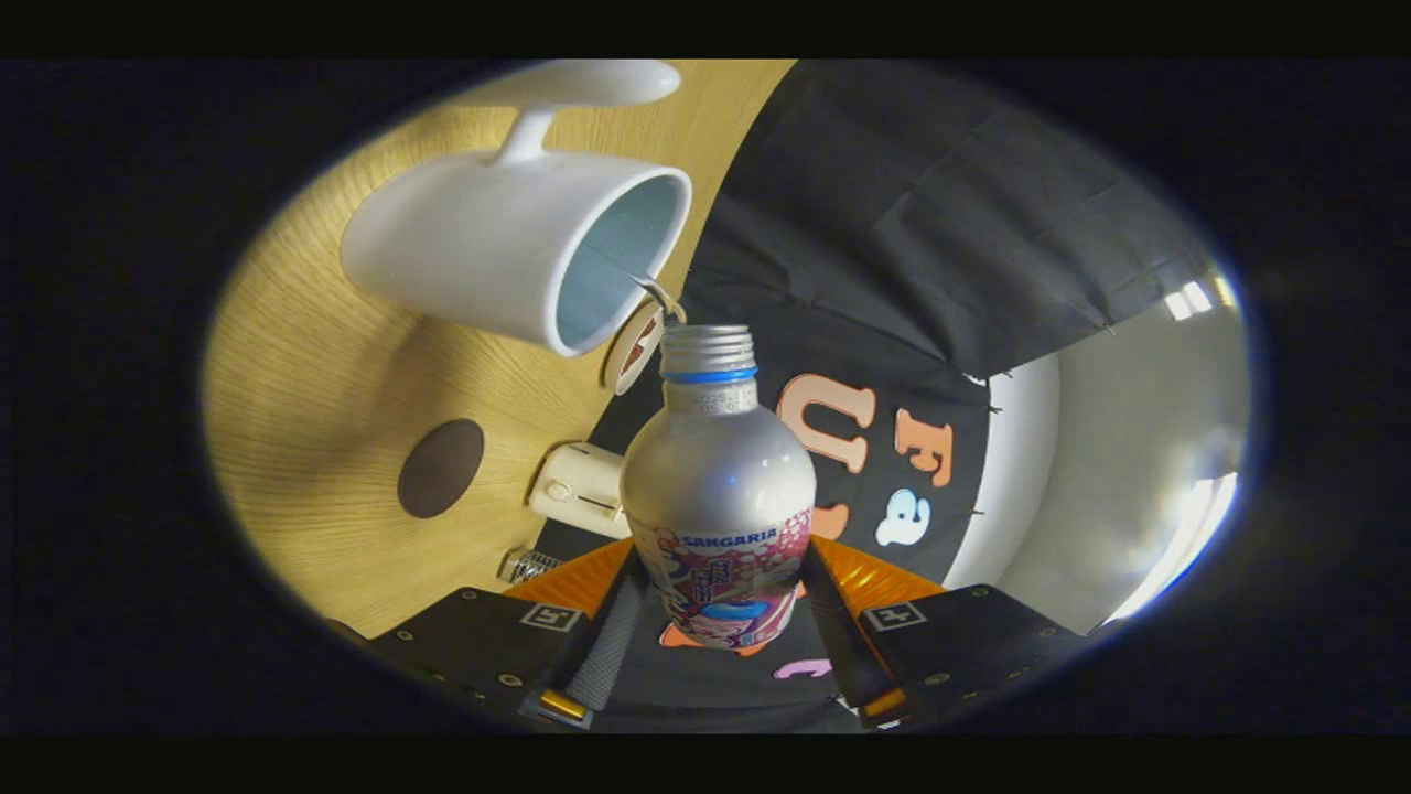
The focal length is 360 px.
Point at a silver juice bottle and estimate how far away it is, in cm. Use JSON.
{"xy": [718, 467], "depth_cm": 9.7}
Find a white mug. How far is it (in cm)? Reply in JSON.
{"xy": [502, 238], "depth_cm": 6.4}
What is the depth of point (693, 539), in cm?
9.8
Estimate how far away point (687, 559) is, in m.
0.10
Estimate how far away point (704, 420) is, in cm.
10.2
